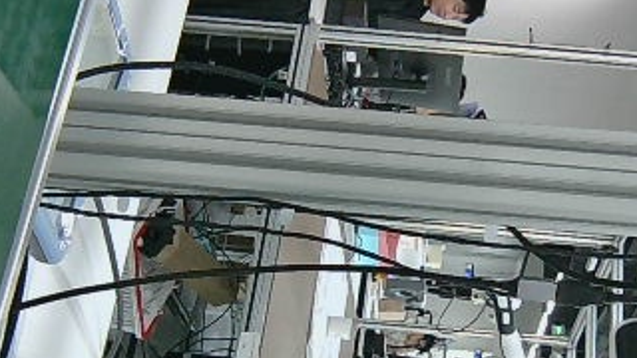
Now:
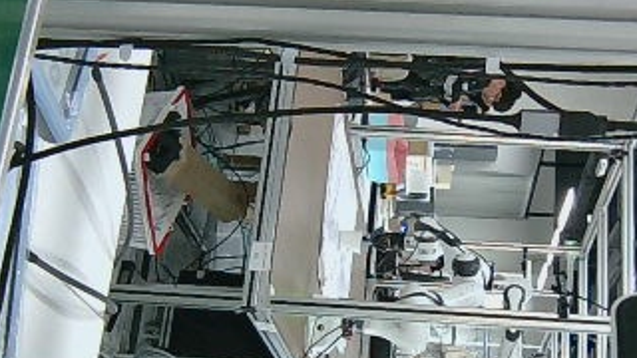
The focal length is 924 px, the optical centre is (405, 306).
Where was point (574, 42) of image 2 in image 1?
[568, 214]
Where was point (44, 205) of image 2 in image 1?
[34, 318]
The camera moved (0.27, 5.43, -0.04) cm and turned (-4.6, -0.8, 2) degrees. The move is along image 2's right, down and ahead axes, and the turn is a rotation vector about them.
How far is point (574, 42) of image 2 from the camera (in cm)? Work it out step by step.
In image 1: (568, 214)
Lens distortion: small
With the camera's turn undone = (568, 214) rotated by (4.6, 0.8, -2) degrees = (579, 132)
Disparity in y = 132 - 42 = 90 px
Pixels from centre = 132 - 306 = -174 px
Depth = (focal length * move down - pixels from centre * move ahead) / disparity = (924 * 5.43 - (-174) * (-0.04)) / 90 = (5017.32 - 6.96) / 90 = 5010.36 / 90 = 55.7 cm
